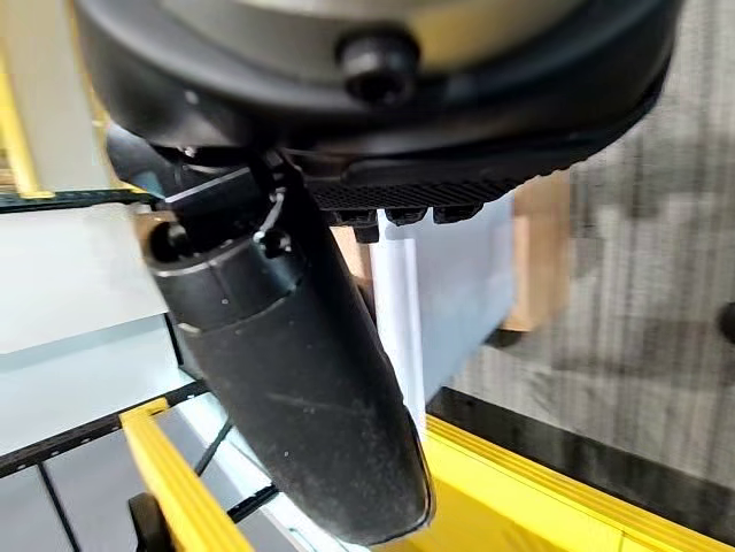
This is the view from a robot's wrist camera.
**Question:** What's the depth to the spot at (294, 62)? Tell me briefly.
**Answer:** Depth: 46 mm.

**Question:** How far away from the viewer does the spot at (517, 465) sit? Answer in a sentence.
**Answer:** That's 559 mm.

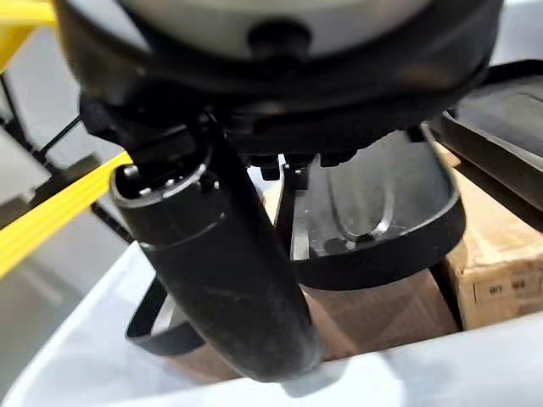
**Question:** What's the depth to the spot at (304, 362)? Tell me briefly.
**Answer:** Depth: 98 mm.

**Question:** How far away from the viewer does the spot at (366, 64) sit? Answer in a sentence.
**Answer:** That's 49 mm.

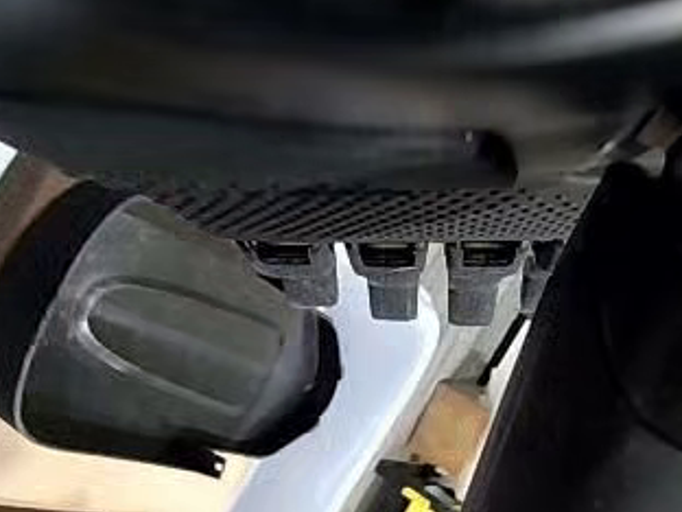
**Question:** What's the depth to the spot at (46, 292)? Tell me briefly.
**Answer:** Depth: 350 mm.

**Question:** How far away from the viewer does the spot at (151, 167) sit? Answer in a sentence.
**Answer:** That's 73 mm.

